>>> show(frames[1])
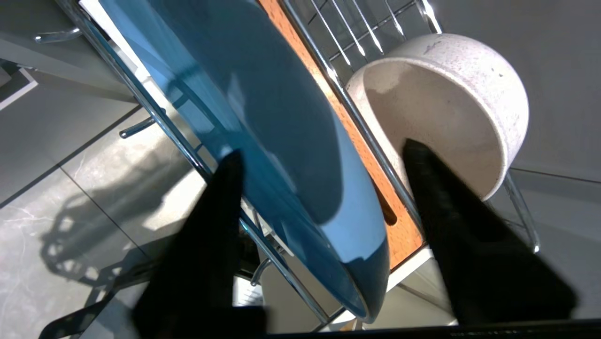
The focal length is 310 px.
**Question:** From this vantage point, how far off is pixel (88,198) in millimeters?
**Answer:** 688 mm

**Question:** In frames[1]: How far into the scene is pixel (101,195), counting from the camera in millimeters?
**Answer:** 690 mm

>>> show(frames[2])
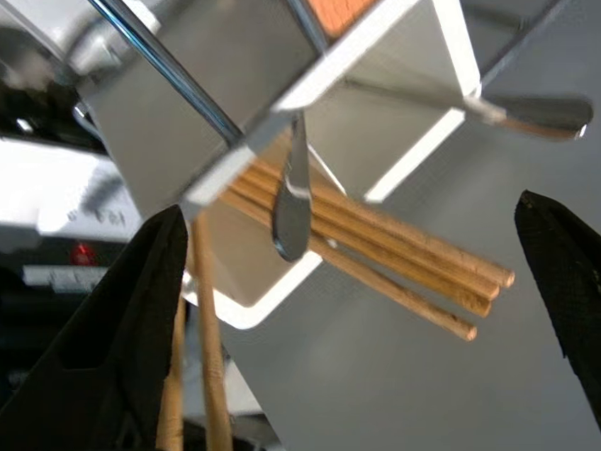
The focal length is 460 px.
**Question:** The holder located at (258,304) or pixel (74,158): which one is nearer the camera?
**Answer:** the holder located at (258,304)

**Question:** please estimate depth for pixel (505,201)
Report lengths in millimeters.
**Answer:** 239 mm

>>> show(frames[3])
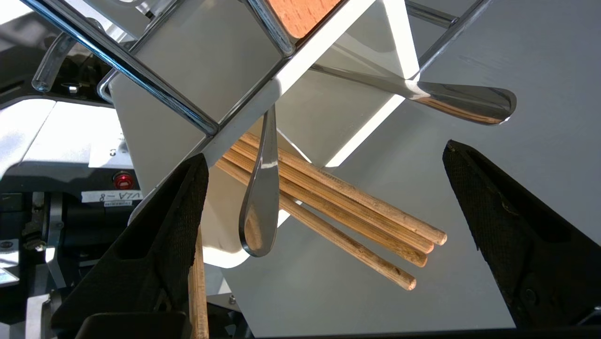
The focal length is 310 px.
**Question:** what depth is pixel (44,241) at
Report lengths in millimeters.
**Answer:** 492 mm

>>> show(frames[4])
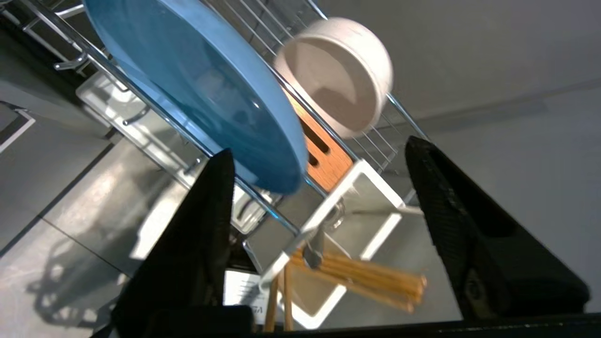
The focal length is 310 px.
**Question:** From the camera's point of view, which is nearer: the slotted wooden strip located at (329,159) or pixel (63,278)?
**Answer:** the slotted wooden strip located at (329,159)

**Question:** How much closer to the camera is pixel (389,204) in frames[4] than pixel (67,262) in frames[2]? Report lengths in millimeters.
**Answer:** 196 mm

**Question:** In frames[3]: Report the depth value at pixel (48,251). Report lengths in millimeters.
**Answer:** 497 mm

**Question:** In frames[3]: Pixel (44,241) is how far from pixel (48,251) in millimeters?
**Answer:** 19 mm

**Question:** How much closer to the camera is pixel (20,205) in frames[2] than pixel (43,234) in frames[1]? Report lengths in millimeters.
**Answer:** 235 mm

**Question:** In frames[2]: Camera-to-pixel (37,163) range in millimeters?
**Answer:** 434 mm

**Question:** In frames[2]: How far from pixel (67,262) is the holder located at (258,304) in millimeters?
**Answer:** 366 mm

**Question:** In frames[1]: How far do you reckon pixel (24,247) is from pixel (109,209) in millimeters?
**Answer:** 195 mm

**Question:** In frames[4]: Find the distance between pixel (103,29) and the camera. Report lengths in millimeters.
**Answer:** 238 mm

